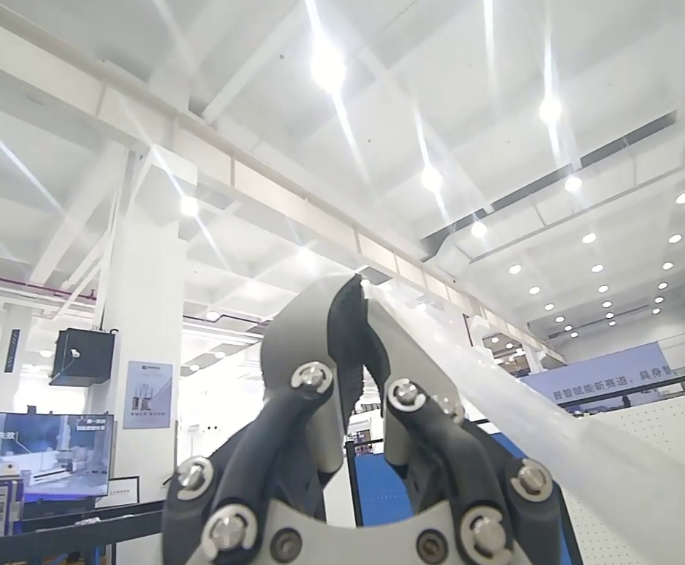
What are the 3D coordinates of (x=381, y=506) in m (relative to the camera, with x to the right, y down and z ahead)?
(0.285, 1.649, 2.414)

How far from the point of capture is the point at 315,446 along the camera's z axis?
3.26 inches

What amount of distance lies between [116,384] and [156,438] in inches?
28.99

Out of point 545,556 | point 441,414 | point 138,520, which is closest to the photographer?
point 545,556

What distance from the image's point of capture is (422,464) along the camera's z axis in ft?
0.243

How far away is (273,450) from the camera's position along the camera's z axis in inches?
2.79

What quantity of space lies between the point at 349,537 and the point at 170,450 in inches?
181.83

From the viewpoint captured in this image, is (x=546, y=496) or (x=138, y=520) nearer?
(x=546, y=496)

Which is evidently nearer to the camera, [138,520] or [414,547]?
[414,547]

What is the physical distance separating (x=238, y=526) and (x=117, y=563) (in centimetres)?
460.0

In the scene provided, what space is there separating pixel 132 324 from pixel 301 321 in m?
4.811

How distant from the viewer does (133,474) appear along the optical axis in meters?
3.448

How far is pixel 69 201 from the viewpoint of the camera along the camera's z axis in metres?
5.836

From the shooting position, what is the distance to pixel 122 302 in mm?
4227

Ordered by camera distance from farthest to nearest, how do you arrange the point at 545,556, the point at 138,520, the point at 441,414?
the point at 138,520, the point at 441,414, the point at 545,556

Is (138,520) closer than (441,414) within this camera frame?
No

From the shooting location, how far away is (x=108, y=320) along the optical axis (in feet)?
13.302

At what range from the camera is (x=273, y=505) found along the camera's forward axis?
2.52 inches

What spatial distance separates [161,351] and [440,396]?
4804 millimetres

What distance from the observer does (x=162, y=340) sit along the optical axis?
4335 mm

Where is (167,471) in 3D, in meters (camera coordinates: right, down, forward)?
(-1.938, 2.077, 3.708)

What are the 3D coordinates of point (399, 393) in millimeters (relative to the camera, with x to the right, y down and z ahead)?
(14, 27, 82)

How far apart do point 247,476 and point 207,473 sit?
0.44 inches
